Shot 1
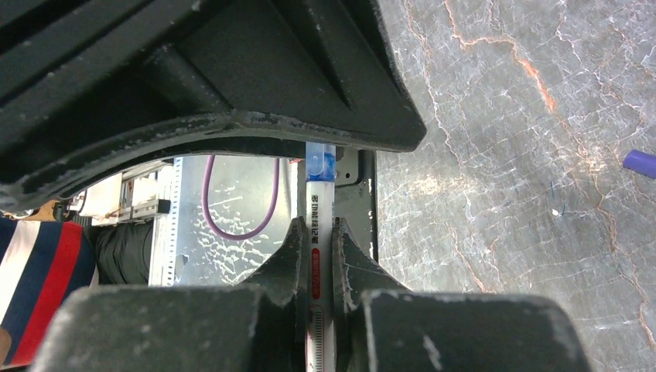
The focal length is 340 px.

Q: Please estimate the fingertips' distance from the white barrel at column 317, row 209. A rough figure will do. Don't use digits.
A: Two centimetres
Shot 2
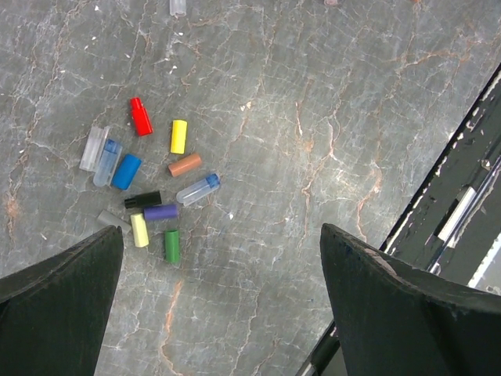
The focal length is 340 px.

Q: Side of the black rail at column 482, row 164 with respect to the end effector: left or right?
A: Right
